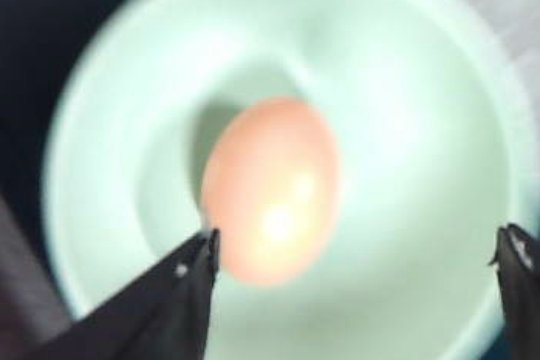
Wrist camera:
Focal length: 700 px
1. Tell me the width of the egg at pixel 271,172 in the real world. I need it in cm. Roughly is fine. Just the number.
5
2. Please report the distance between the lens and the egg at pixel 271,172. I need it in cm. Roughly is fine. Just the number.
23
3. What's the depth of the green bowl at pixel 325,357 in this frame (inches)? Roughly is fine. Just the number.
9
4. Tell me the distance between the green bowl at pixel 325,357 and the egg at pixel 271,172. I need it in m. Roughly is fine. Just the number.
0.06
